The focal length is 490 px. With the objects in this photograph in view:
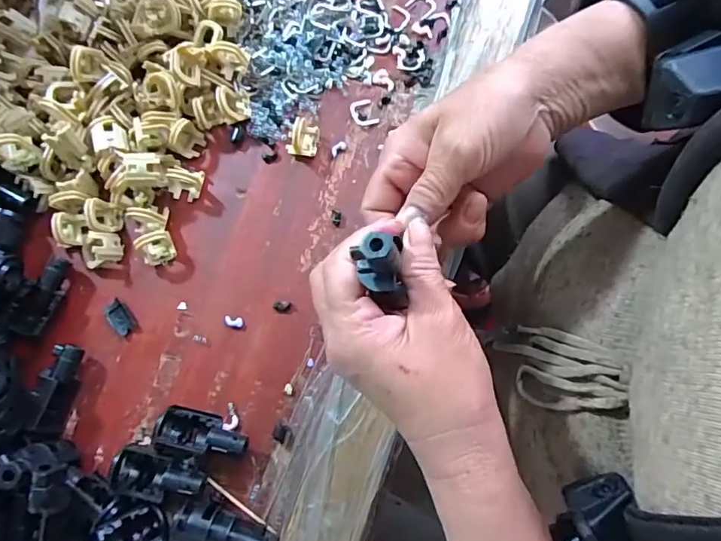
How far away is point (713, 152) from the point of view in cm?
18.7

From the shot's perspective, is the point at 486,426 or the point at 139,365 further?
the point at 139,365

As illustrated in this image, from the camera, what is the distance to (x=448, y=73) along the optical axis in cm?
32.9

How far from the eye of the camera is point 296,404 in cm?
30.2

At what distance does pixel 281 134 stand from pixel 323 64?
57 mm

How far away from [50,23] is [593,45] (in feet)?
1.186

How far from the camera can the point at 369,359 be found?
7.95 inches

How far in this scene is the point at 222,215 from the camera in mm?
332

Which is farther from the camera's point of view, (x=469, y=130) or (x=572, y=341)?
(x=572, y=341)

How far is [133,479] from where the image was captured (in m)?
0.289

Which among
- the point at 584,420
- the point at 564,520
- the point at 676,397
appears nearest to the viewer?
the point at 676,397

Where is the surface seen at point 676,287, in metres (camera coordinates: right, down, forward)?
(0.119, 0.006, 0.185)

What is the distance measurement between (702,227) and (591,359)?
0.340 ft

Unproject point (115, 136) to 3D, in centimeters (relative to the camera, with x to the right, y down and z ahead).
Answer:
(-16.2, -8.8, 31.8)

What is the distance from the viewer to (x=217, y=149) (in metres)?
0.341

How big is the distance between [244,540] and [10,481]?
0.412 ft

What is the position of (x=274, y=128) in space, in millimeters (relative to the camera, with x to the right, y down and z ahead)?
(-60, -99, 338)

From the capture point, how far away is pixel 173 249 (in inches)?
12.80

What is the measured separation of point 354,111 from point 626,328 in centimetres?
21.5

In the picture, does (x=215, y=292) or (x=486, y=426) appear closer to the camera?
(x=486, y=426)

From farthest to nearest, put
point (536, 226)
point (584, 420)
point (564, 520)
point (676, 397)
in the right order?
point (536, 226), point (584, 420), point (564, 520), point (676, 397)

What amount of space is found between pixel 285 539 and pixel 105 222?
231 millimetres

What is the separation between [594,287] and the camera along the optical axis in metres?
0.281
